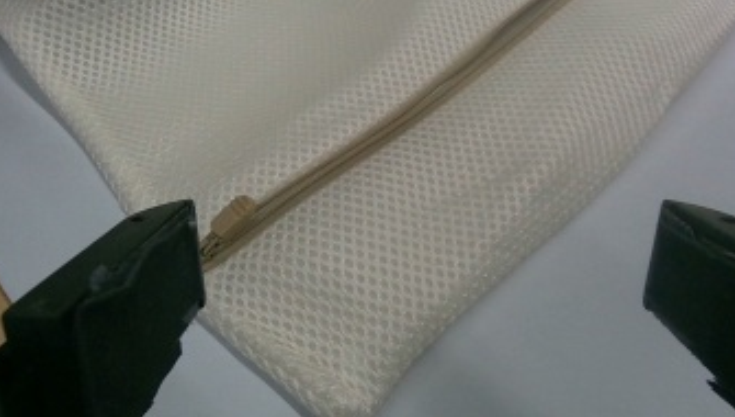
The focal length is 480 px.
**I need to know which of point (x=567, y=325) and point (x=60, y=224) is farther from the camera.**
Point (x=60, y=224)

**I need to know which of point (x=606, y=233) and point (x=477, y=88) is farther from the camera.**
Point (x=477, y=88)

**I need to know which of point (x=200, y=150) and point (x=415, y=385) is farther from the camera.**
Point (x=200, y=150)

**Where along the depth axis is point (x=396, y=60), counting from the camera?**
209 millimeters

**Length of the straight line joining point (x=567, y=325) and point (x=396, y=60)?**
129 millimeters

